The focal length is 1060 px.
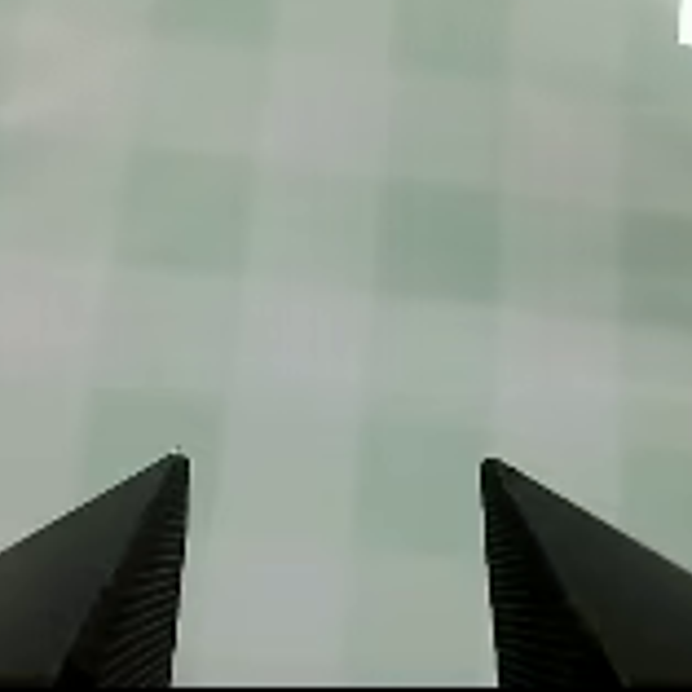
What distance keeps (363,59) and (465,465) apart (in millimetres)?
132

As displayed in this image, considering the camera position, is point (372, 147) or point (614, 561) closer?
point (614, 561)

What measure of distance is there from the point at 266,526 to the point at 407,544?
0.040 meters

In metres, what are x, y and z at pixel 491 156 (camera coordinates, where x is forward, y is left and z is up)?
(0.332, -0.046, 0.060)

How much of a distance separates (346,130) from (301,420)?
3.66 inches

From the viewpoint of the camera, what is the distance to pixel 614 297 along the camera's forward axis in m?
0.326

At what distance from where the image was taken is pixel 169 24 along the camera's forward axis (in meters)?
0.330

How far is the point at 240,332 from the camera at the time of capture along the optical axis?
30.9 cm

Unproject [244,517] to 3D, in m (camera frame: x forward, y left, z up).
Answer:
(0.296, 0.028, -0.048)

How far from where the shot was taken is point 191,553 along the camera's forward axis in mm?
292

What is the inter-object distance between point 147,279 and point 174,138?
4.6 cm

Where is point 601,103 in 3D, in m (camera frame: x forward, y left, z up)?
(0.341, -0.083, 0.079)

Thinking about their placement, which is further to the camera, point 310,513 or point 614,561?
point 310,513

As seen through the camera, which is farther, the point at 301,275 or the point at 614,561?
the point at 301,275

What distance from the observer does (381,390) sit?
310 millimetres

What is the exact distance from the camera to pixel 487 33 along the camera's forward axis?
1.124 ft

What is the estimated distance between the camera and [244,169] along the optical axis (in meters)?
0.322

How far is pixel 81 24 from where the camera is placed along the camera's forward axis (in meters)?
0.327

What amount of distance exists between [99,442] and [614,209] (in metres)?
0.173

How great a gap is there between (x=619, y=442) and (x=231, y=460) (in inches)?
4.50

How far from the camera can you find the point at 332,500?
300 mm
